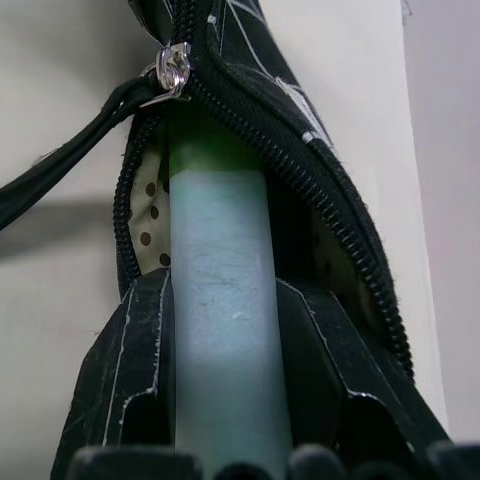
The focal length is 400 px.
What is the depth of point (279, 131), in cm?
7.8
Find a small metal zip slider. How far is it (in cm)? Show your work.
Position in the image: (172, 67)
Edge pixels: (166, 47), (166, 100)
Apparent size = 100 - 47 = 53 px
Real size ≈ 1.1 cm
Distance = focal length * real size / apparent size = 400 * 1.1 / 53 = 8.3 cm
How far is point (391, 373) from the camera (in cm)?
6.1
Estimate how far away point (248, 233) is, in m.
0.089
